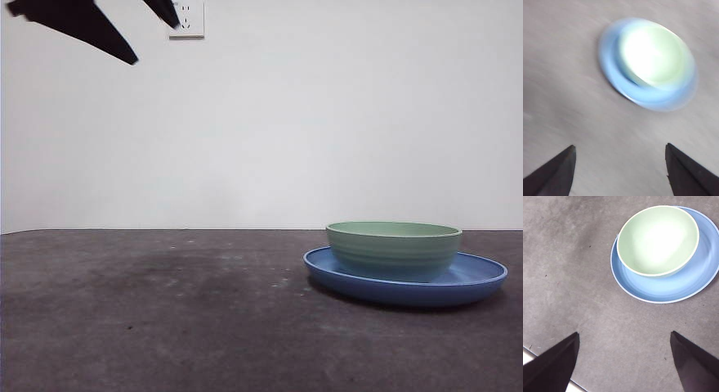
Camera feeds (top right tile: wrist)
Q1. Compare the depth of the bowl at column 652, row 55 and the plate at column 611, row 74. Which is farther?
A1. The bowl.

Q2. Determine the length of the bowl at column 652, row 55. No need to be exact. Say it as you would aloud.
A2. Twenty-three centimetres.

